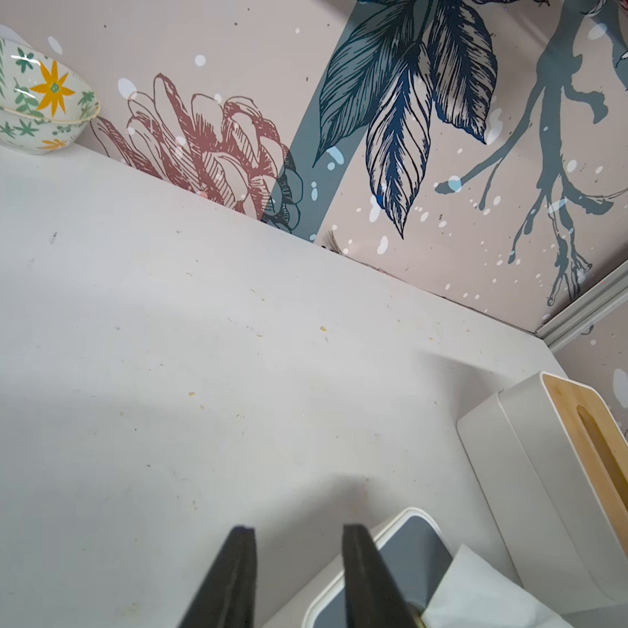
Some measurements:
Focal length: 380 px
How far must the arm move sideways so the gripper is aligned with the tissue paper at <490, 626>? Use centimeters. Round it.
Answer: Should be 10 cm right.
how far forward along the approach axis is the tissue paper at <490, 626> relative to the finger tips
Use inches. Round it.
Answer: Around 2 in to go.
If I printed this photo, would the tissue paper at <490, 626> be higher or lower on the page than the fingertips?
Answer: In the photo, the tissue paper at <490, 626> appears lower than the fingertips.
